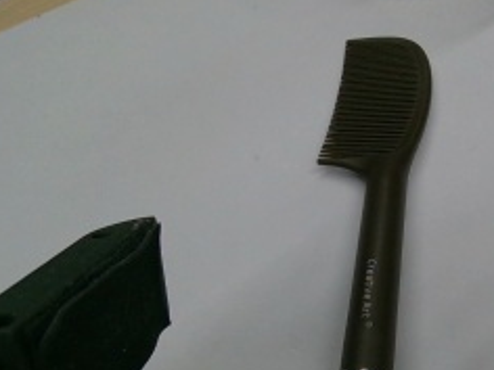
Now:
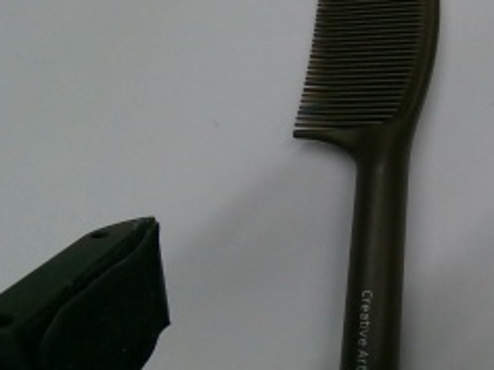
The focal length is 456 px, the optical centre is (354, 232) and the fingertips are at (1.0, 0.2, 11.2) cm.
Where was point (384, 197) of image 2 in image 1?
[387, 198]
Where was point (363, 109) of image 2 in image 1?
[371, 143]
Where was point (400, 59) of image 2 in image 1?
[402, 111]
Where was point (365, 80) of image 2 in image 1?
[374, 124]
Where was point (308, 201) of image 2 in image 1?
[326, 211]
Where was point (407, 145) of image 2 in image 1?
[406, 168]
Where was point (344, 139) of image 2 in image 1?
[357, 164]
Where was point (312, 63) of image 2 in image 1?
[334, 116]
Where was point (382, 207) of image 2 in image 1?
[385, 205]
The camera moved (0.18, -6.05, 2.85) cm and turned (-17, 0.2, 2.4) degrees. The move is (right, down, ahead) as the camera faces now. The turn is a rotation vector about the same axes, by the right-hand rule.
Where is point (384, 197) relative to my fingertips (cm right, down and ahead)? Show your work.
In image 1: (387, 198)
Lens distortion: small
Without the rotation = (387, 198) rotated by (17, -0.2, -2.4) degrees = (383, 53)
Shift in y = 53 - 197 = -144 px
Pixels from centre = 53 - 232 = -179 px
Depth = (focal length * move down - pixels from centre * move ahead) / shift = (456 * (-6.05) - (-179) * 2.85) / (-144) = (-2758.8 - (-510.15)) / (-144) = -2248.65 / (-144) = 15.6 cm
Right of the camera = (x - centre x) * depth / focal length = (384 - 354) * 15.6 / 456 = 1.0 cm
Down from the camera = (y - centre y) * depth / focal length = (197 - 232) * 15.6 / 456 = -1.2 cm
From the fingertips = (right, down, depth) - fingertips = (1.0, -1.2, 15.6) - (1.0, 0.2, 11.2) = (0.0, -1.4, 4.4) cm
Is that point where the fingertips would close? no
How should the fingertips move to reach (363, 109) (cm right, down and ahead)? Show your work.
In image 1: (371, 143)
Lens distortion: small
Without the rotation = (371, 143) rotated by (17, -0.2, -2.4) degrees = (364, -12)
Shift in y = -12 - 109 = -121 px
Pixels from centre = -12 - 232 = -244 px
Depth = (focal length * move down - pixels from centre * move ahead) / shift = (456 * (-6.05) - (-244) * 2.85) / (-121) = (-2758.8 - (-695.4)) / (-121) = -2063.4 / (-121) = 17.1 cm
Right of the camera = (x - centre x) * depth / focal length = (363 - 354) * 17.1 / 456 = 0.3 cm
Down from the camera = (y - centre y) * depth / focal length = (109 - 232) * 17.1 / 456 = -4.6 cm
From the fingertips = (right, down, depth) - fingertips = (0.3, -4.6, 17.1) - (1.0, 0.2, 11.2) = (-0.7, -4.8, 5.9) cm
Is that point where the fingertips would close? no
